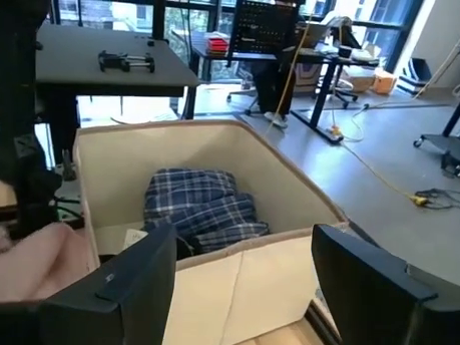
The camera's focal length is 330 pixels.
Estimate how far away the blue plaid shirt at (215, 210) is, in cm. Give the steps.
Real size ≈ 18.2 cm
Edges: (144, 209), (255, 212)
Size in the image = sqrt((255 - 144)^2 + (212 - 209)^2) = 111 px
Distance from the camera = focal length * real size / size in the image = 330 * 18.2 / 111 = 54.1 cm
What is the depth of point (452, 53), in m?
4.551
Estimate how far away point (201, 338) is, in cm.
40.0
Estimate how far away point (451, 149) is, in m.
3.069
